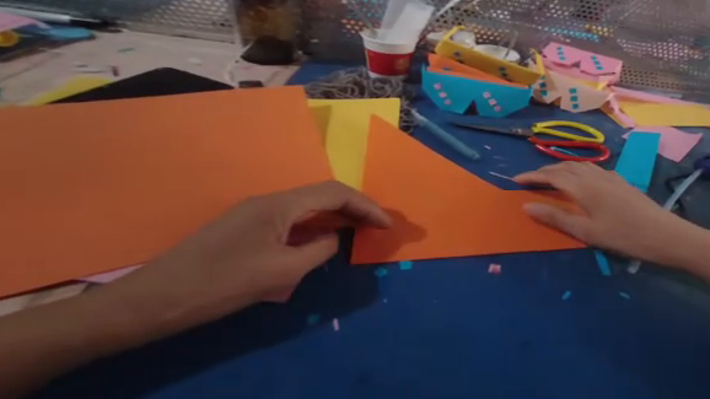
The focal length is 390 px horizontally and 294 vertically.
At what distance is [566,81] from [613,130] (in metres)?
0.117

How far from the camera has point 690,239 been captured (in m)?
0.222

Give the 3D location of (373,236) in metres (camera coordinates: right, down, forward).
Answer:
(0.015, 0.037, 0.332)

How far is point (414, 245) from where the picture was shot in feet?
1.065

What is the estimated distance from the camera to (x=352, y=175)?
0.380 meters

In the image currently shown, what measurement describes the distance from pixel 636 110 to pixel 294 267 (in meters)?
0.531

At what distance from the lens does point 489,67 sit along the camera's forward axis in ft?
1.507

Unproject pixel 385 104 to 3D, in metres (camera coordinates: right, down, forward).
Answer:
(0.025, -0.136, 0.443)

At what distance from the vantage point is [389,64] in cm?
50.5

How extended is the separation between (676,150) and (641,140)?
0.052 meters

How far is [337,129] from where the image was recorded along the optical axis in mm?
423

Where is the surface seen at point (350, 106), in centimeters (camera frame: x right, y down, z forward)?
(-1.0, -13.2, 44.4)

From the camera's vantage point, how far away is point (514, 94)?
0.443 meters

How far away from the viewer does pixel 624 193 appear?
260 mm

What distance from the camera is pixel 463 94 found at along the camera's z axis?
1.504 feet
